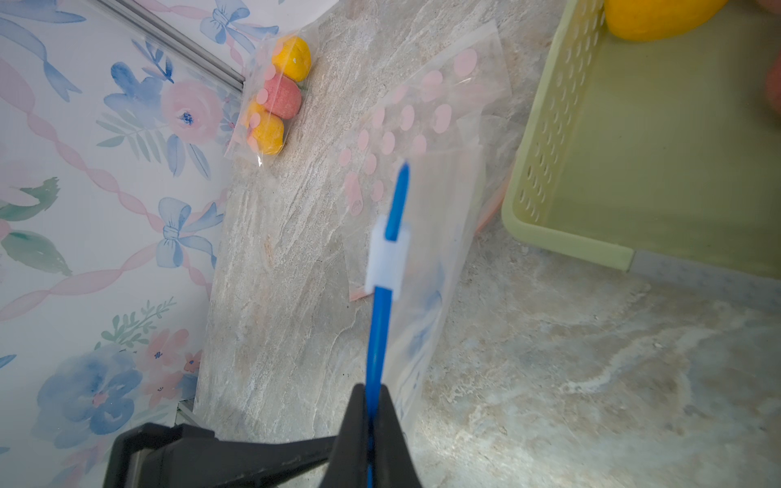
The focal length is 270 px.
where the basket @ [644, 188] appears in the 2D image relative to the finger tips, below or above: above
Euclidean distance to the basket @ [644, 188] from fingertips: 238 mm
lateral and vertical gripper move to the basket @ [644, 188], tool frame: 195 mm to the right, 33 mm up
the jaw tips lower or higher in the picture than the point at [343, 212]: lower
